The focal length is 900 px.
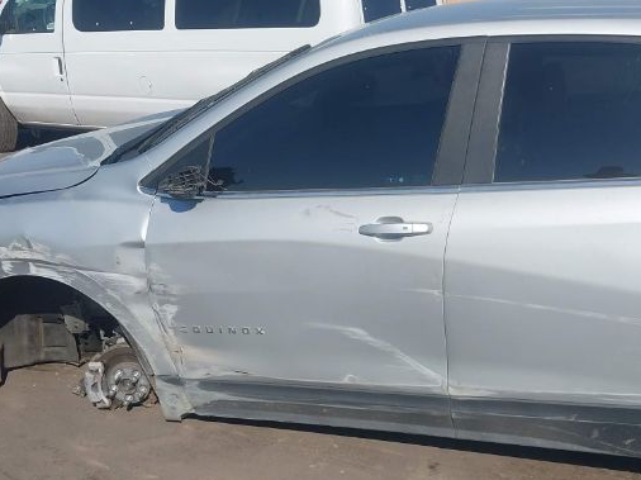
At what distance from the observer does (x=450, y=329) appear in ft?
10.7

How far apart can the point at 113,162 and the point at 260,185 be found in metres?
0.81

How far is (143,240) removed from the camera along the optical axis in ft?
11.8

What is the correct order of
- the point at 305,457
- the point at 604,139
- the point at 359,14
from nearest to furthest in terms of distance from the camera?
the point at 604,139
the point at 305,457
the point at 359,14

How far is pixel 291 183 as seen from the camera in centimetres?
347

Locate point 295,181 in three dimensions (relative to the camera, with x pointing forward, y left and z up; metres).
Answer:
(3.47, 0.09, 0.22)

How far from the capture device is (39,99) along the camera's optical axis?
33.4 feet

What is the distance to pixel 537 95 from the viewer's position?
10.6 feet

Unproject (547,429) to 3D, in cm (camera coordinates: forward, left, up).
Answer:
(330, -84, -71)

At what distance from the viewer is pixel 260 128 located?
3.55 m

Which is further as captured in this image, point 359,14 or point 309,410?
point 359,14

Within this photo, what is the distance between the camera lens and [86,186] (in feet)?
12.6

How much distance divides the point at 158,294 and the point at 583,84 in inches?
71.8

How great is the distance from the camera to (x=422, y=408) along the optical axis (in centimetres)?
343

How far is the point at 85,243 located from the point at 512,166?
1731 mm

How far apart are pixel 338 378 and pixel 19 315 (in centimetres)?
179

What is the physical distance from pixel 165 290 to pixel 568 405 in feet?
5.31

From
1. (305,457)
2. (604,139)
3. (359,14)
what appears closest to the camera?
(604,139)

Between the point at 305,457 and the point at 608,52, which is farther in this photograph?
the point at 305,457

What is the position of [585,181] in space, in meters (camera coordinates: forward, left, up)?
(3.10, -0.93, 0.20)

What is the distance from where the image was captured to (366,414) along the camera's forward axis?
3.52 metres

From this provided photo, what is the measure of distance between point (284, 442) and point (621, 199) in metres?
1.82

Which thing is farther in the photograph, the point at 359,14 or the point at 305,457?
the point at 359,14
